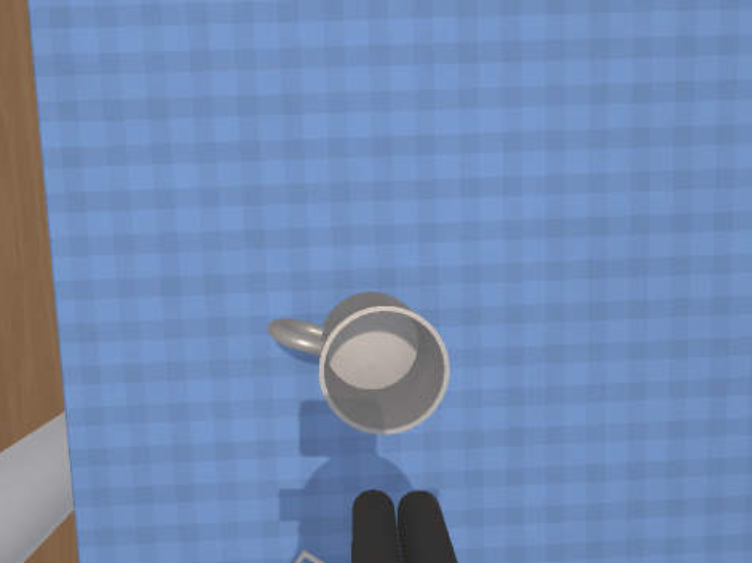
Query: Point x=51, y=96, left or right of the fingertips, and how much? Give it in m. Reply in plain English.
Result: The horizontal offset in the image from the tool tip to point x=51, y=96 is 0.228m left.
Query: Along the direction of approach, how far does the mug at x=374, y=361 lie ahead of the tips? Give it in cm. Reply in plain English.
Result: Measured along the approach axis, the fingertips are short of the mug at x=374, y=361 by 28.4cm.
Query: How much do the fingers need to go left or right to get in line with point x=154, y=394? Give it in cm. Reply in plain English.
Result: The lateral offset of point x=154, y=394 from the gripper fingertips is 16.3cm left.
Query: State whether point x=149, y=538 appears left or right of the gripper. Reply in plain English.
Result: Compared with the jaws, point x=149, y=538 is off to the left.
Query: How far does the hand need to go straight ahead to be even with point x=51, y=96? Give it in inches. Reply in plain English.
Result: Point x=51, y=96 lies ahead of the gripper tips, along the gripper axis, by 11.0in.
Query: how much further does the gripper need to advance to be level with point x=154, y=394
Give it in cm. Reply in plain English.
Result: Projected onto the approach axis, the distance from the fingertips to point x=154, y=394 comes to 27.9cm.
